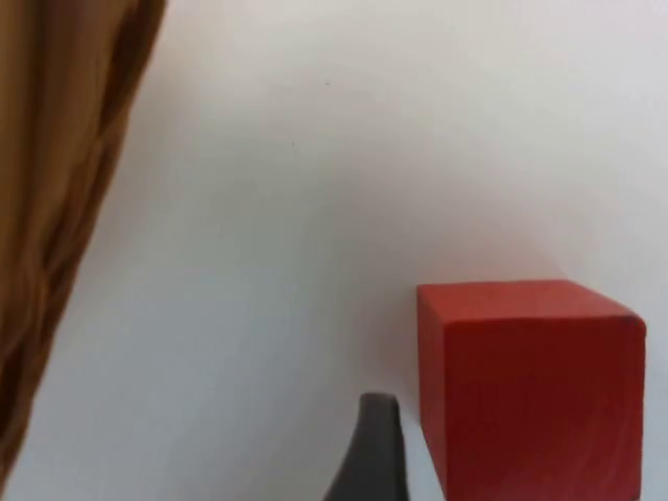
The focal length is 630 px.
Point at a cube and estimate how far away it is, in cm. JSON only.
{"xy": [532, 387], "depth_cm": 15.0}
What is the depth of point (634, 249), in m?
0.20
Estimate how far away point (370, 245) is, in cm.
19.7
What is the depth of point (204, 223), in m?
0.20
